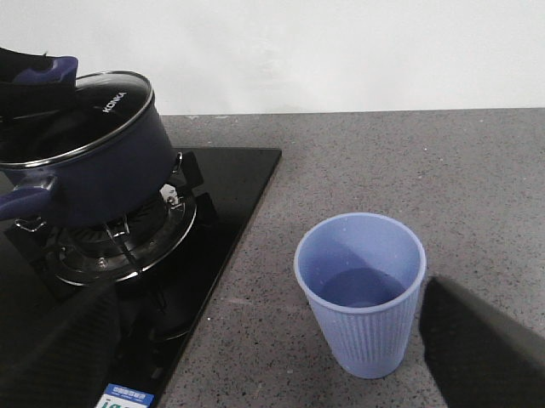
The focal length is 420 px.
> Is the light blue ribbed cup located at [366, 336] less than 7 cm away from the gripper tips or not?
No
